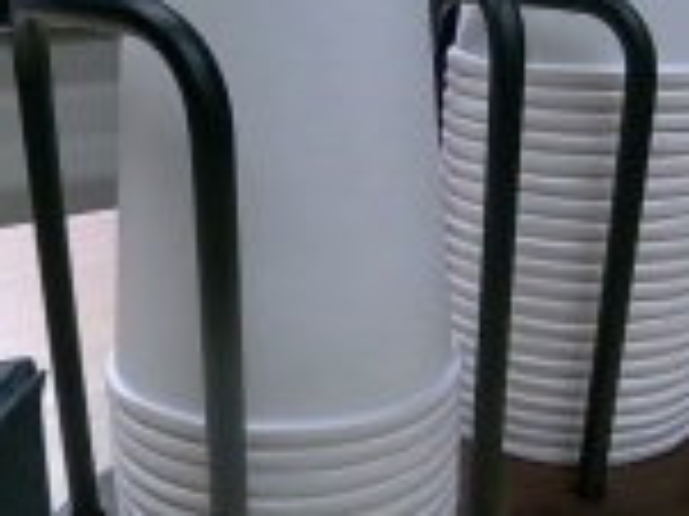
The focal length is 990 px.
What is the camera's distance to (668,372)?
0.249m

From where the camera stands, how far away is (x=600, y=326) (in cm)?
22.7

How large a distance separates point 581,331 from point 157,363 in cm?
10.9

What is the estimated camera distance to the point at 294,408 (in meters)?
0.178

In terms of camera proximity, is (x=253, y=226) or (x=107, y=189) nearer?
(x=253, y=226)

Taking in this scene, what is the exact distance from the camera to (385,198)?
179 millimetres

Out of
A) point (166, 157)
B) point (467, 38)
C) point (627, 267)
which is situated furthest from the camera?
point (467, 38)

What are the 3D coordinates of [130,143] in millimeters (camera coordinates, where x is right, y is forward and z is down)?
(-40, 185, -21)

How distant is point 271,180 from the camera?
0.560 feet

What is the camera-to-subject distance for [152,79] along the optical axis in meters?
0.175

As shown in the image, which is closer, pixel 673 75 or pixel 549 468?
pixel 673 75

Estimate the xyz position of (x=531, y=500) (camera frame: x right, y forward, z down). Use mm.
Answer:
(46, 238, 59)

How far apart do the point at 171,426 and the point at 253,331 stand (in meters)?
0.026

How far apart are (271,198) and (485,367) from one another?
0.063 m

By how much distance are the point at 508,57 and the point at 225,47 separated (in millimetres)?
54

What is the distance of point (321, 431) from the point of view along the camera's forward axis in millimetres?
179

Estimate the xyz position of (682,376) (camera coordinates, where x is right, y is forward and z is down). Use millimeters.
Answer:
(86, 252, 31)

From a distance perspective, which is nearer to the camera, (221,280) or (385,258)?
(221,280)

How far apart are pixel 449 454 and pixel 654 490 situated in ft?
0.227

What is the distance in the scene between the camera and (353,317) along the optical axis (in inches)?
7.04

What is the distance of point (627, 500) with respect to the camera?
237mm

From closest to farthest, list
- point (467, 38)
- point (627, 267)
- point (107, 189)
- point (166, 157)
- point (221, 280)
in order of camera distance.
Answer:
1. point (221, 280)
2. point (166, 157)
3. point (627, 267)
4. point (467, 38)
5. point (107, 189)

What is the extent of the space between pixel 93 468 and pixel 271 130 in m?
0.098
